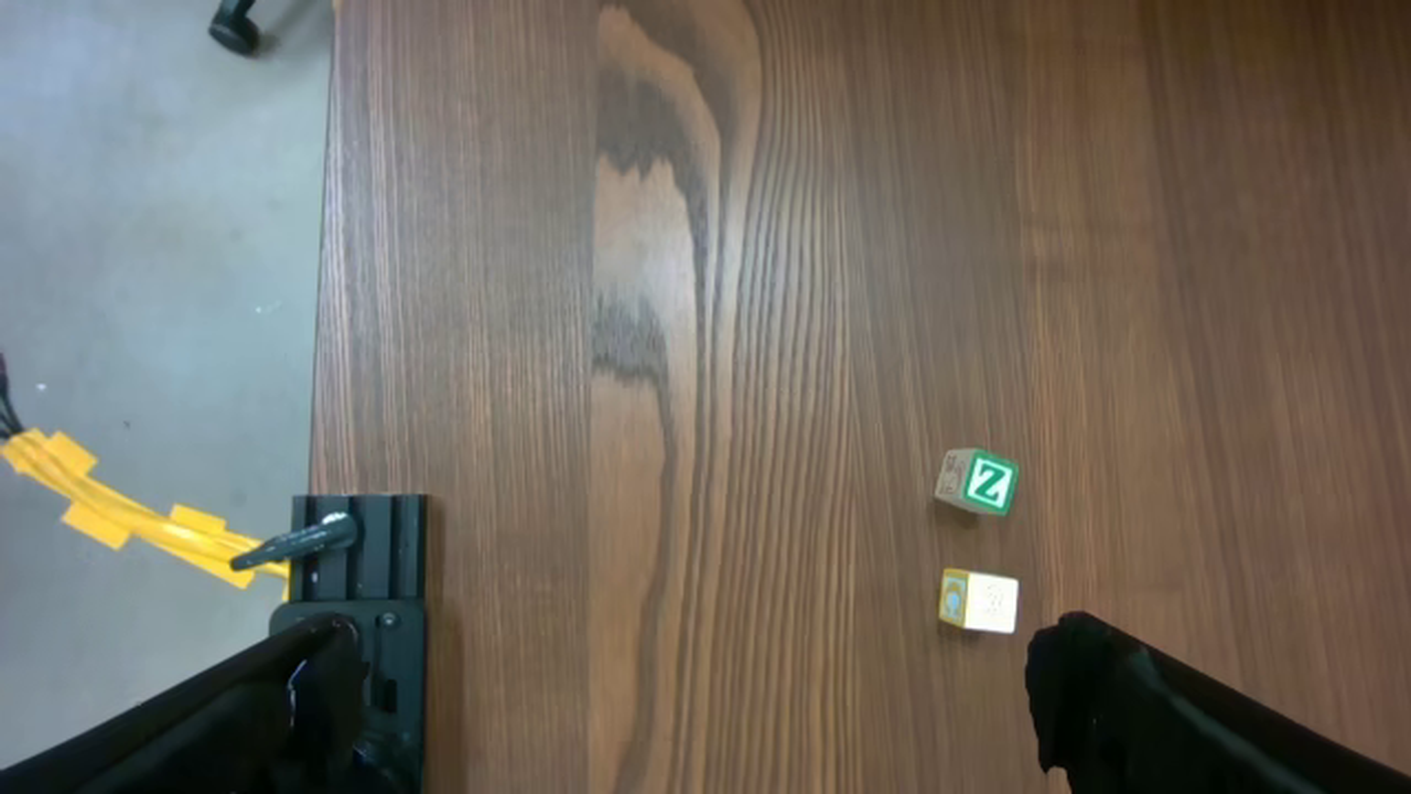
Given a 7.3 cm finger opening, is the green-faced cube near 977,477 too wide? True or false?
False.
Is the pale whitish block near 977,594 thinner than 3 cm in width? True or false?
False.
